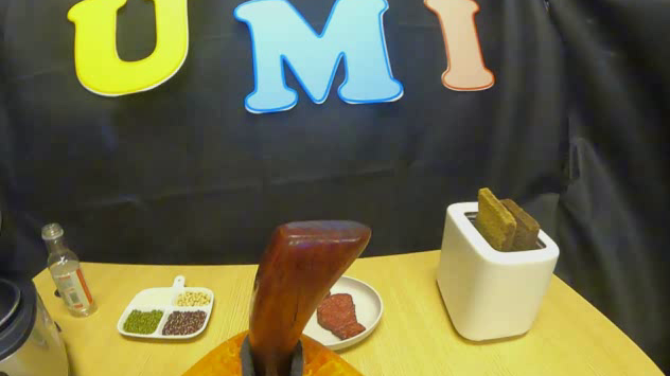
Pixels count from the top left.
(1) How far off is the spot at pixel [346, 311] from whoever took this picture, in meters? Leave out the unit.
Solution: 0.516
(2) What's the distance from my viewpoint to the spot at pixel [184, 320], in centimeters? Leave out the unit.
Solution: 49.3
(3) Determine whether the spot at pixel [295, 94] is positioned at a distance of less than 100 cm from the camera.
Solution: yes
